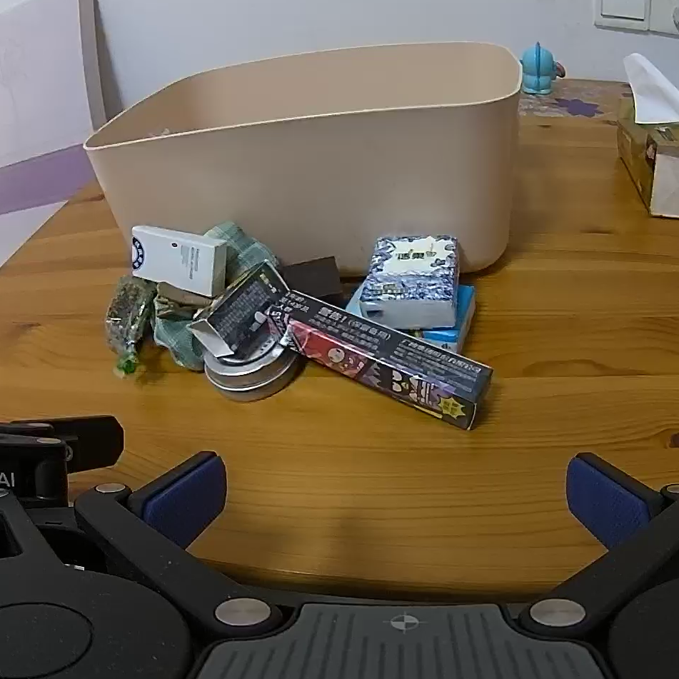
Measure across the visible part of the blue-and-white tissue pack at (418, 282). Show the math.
Actual span ≈ 4.8 cm
Endpoints: (363, 282), (458, 282)
Span in the image = 458 - 363 = 95 px
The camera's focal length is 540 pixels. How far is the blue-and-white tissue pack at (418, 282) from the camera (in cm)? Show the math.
Depth = focal length × actual span / span in the image = 540 × 4.8 / 95 = 27.3 cm
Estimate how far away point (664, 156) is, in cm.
35.2
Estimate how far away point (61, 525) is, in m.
0.075
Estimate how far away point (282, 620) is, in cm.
5.8
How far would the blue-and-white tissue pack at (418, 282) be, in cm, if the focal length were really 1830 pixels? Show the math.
Depth = focal length × actual span / span in the image = 1830 × 4.8 / 95 = 92.5 cm
